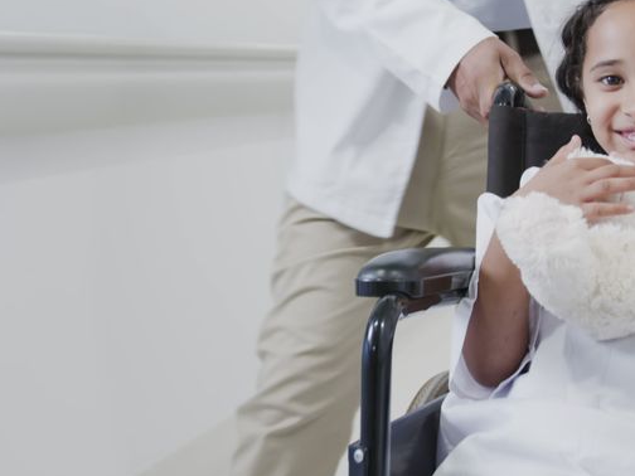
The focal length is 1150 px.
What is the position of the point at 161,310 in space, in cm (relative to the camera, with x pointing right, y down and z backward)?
(-31, 15, -234)

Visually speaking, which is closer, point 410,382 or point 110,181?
point 110,181

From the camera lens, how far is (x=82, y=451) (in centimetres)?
210

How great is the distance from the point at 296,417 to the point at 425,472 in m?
0.32

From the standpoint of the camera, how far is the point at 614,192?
109 centimetres

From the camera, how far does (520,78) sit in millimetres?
1337

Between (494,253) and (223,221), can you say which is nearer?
(494,253)

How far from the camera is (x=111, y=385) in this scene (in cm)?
218

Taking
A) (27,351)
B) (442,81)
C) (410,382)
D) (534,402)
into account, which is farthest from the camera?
(410,382)

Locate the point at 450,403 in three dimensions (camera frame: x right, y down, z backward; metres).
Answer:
(0.14, 0.17, -1.20)

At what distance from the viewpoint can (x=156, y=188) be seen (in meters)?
2.28

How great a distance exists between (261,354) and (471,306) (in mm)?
454

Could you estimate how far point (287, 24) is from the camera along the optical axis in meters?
2.93

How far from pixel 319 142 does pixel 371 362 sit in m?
0.65

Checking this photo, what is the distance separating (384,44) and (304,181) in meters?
0.25

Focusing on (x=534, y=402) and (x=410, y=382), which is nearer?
(x=534, y=402)

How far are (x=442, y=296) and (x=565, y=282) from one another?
0.12m

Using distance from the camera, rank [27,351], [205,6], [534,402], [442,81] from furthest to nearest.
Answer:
[205,6], [27,351], [442,81], [534,402]

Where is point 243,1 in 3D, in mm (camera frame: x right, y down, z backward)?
(-170, -547, -2651)

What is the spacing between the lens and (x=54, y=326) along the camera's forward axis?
1.99 meters

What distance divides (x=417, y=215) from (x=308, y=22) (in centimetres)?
33

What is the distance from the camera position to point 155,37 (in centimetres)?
224

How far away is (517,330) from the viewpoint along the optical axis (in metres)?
1.16
